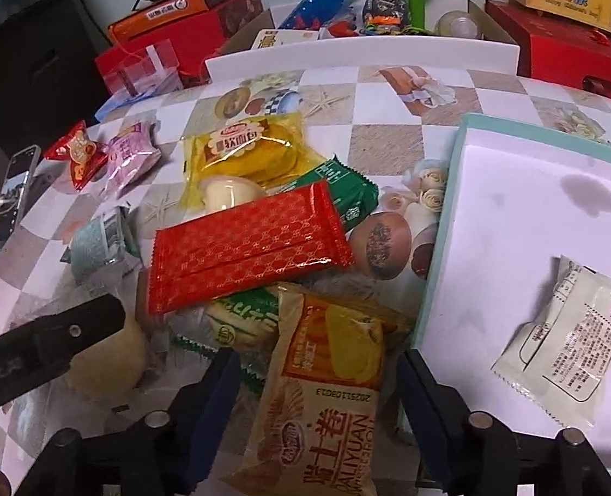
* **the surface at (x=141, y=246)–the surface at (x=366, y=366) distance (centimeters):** 20.2
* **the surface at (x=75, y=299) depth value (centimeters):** 22.1
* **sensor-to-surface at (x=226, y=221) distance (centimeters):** 19.2
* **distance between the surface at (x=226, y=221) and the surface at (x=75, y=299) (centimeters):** 15.2
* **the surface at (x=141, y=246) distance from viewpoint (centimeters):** 24.5
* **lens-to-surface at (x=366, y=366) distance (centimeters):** 12.7
